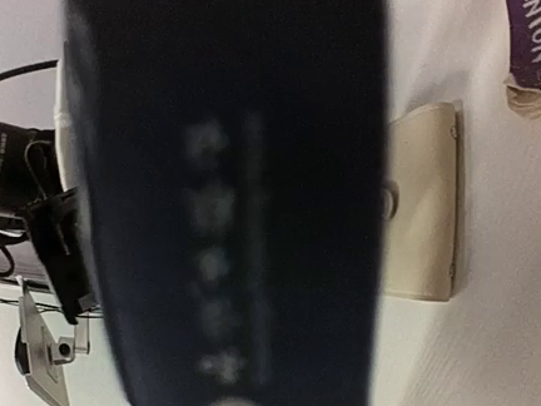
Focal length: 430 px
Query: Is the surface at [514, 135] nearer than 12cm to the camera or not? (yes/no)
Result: no
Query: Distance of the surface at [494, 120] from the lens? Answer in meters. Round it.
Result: Somewhere near 0.19m.
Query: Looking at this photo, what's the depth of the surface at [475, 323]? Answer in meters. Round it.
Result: That's 0.18m.
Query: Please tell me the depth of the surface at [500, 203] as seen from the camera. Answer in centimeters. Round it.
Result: Approximately 18cm.
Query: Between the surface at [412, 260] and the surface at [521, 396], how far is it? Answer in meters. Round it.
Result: About 0.10m apart.
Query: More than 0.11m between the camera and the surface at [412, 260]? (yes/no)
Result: yes
